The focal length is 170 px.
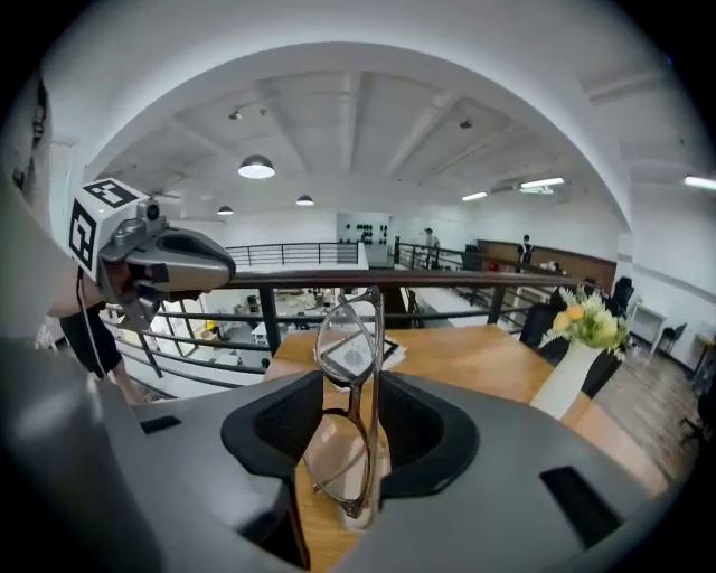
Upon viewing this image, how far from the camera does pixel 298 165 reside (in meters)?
4.085

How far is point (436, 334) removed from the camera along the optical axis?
66.6 cm

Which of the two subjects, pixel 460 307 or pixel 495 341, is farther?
pixel 460 307

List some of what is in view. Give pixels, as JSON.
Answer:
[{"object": "glasses", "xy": [350, 413]}]

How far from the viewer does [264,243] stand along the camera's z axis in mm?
5594

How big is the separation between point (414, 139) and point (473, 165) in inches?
72.77

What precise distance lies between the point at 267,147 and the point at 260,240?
324.5 cm

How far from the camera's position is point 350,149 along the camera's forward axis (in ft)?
11.780

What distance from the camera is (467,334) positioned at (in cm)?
66.1

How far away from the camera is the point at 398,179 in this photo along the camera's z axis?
191.91 inches

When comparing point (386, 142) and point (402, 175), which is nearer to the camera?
point (386, 142)

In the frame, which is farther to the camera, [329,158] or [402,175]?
[402,175]

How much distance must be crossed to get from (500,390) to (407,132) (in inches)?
176.12

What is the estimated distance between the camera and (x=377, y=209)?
217.92 inches

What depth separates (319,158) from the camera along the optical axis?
3.952m

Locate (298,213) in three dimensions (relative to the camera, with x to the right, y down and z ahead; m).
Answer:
(-1.944, -2.447, 5.231)

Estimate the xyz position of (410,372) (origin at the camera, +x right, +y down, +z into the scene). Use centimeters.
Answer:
(16.0, 25.6, 46.4)

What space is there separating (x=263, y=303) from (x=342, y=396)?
1.961ft
